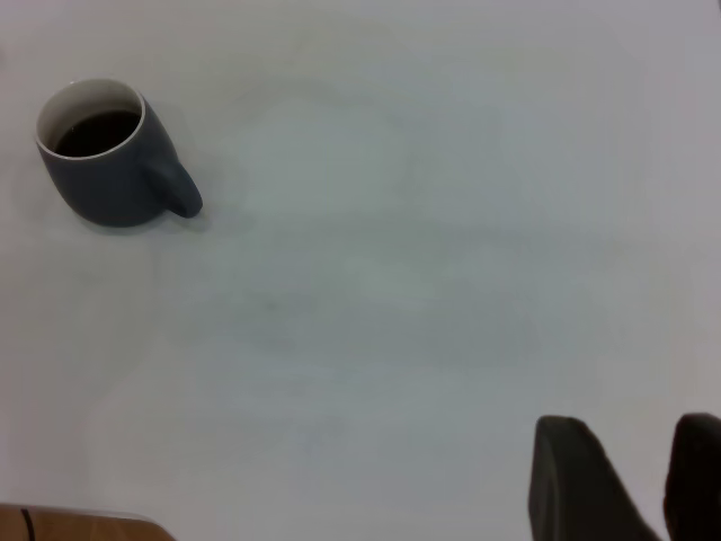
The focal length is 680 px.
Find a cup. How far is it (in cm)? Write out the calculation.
Location: (121, 185)
Endpoints: (59, 190), (164, 132)
Apparent span = √((164 − 59)² + (190 − 132)²) = 120 px
True span ≈ 9.3 cm
Depth = focal length × true span / apparent span = 680 × 9.3 / 120 = 52.7 cm
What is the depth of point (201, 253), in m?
0.554
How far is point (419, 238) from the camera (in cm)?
56.2
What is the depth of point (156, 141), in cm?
52.1
